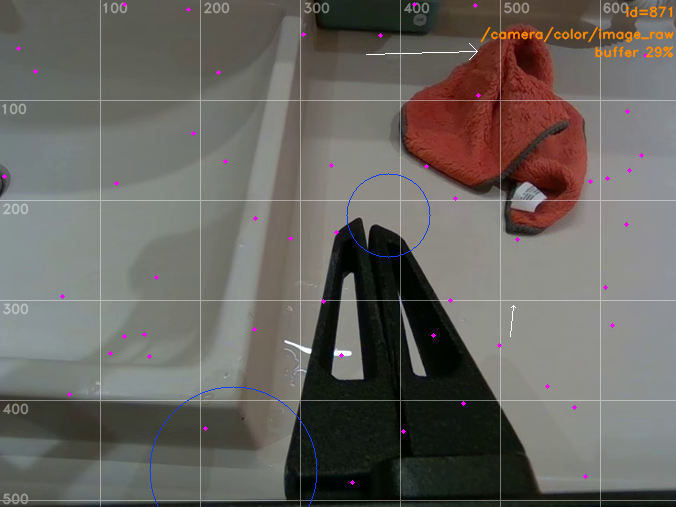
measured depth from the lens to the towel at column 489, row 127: 11.8 inches
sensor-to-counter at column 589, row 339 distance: 9.9 inches
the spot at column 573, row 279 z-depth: 10.8 inches
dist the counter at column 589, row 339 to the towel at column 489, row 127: 5.8 inches
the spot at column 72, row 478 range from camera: 8.7 inches
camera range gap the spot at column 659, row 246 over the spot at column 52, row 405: 3.8 inches
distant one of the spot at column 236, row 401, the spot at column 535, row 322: The spot at column 535, row 322
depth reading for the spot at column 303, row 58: 13.4 inches
